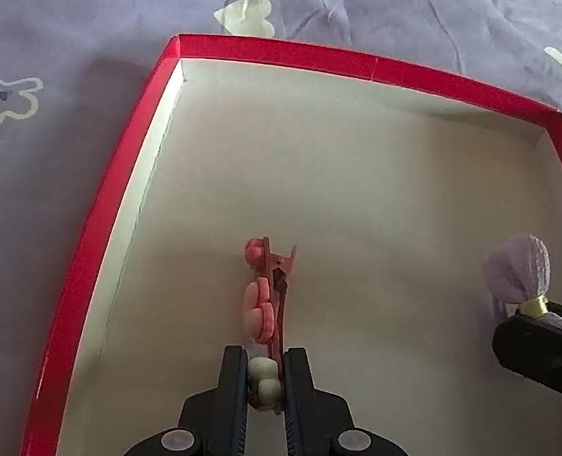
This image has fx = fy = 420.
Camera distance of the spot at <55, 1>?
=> 7.8 inches
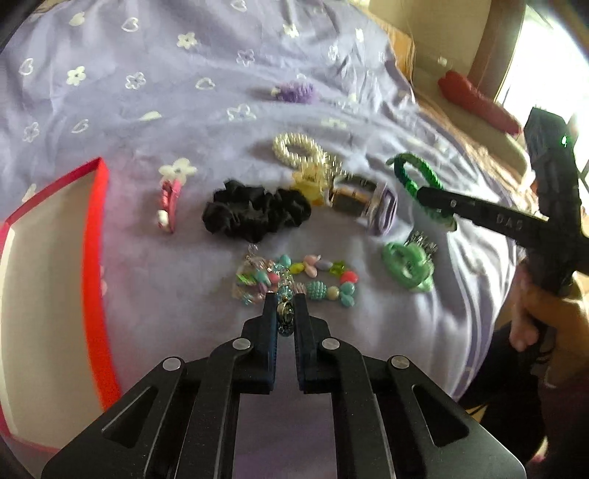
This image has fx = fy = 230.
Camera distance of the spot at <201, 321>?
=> 5.4 inches
